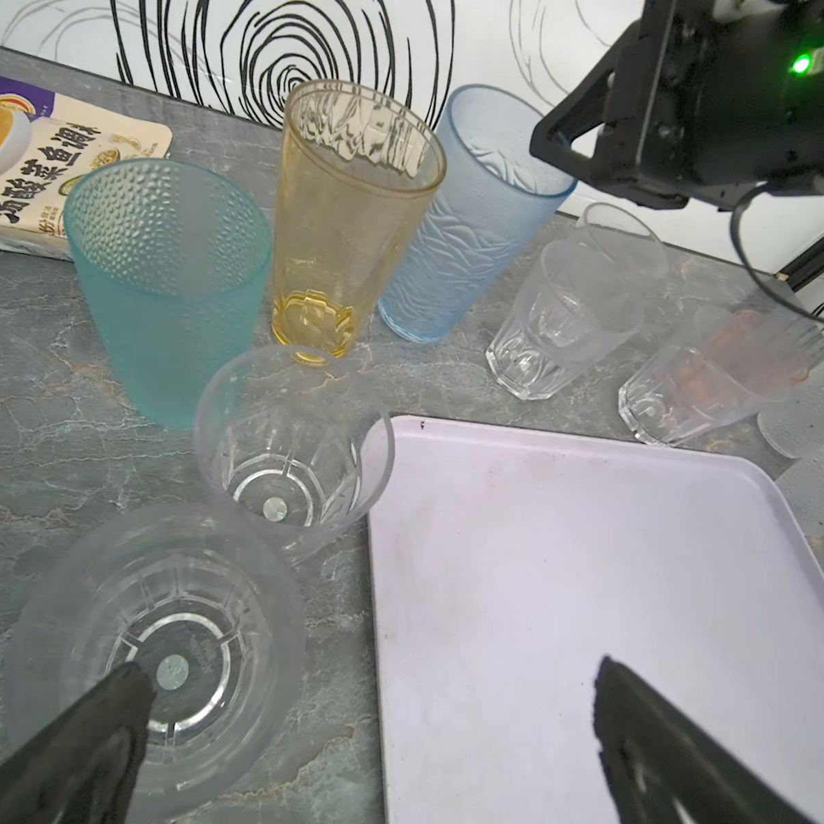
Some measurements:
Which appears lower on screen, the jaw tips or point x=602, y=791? Point x=602, y=791
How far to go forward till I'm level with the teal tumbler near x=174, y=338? About 12.6 centimetres
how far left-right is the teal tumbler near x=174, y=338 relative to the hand Left: 8.4 centimetres
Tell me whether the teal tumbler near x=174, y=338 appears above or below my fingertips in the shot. Above
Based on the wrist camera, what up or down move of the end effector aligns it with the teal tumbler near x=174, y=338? Up: 2.7 centimetres
